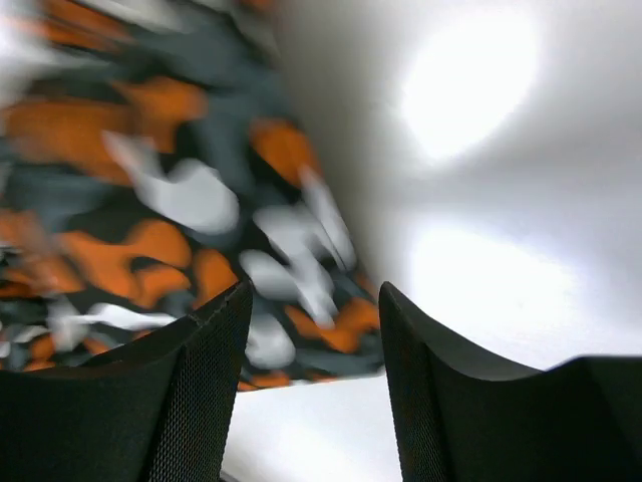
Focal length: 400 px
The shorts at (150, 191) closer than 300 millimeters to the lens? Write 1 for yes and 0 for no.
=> 1
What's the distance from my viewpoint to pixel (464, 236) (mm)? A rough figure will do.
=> 189
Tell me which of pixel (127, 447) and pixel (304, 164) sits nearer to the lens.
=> pixel (127, 447)
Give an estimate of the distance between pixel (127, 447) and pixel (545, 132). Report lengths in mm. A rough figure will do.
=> 163
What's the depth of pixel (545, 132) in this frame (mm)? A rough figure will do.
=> 150
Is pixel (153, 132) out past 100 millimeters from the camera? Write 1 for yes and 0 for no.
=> 1
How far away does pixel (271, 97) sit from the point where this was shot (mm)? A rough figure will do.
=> 184
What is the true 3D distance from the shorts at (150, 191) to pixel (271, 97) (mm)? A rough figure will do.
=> 83
